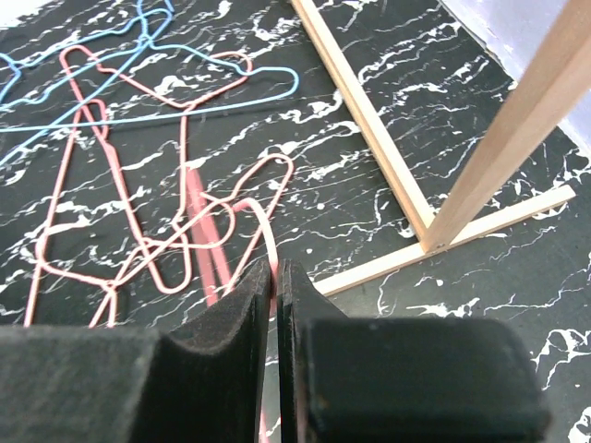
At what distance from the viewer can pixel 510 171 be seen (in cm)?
18.9

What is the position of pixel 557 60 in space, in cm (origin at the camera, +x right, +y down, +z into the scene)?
(8.2, -5.2, 11.2)

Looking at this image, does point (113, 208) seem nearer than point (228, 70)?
Yes

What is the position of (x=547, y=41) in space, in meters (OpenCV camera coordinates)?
(0.079, -0.057, 0.112)

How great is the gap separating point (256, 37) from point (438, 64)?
0.750 feet

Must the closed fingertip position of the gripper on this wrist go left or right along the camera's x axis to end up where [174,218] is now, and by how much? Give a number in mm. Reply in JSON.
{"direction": "left", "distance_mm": 121}

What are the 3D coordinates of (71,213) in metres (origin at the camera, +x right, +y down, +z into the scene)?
(-0.260, -0.013, 0.416)

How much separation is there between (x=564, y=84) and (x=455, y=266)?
0.792ft

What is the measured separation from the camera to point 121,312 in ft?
1.209

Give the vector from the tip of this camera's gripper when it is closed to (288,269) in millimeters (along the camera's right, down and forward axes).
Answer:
(5, -1, -21)

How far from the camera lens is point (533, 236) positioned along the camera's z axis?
0.338 m

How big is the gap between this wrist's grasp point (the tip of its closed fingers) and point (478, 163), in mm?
113

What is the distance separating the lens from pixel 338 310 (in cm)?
9.4

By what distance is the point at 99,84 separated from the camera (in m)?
0.477

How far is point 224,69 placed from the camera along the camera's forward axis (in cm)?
45.6

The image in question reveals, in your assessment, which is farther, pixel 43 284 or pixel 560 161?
pixel 43 284

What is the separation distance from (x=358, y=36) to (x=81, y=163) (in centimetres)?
37.3

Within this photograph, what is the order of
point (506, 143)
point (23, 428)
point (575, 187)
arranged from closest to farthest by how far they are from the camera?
point (23, 428)
point (506, 143)
point (575, 187)

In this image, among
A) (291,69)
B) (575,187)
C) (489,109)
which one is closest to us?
(575,187)

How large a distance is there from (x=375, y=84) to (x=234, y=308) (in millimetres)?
391

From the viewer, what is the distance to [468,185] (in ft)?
0.644

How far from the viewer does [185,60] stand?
0.470 metres

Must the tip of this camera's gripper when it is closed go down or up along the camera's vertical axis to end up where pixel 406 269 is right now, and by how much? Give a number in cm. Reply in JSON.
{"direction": "down", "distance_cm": 2.5}

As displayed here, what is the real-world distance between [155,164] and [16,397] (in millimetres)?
426

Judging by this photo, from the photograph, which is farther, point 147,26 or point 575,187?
point 147,26

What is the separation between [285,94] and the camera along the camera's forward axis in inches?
16.56
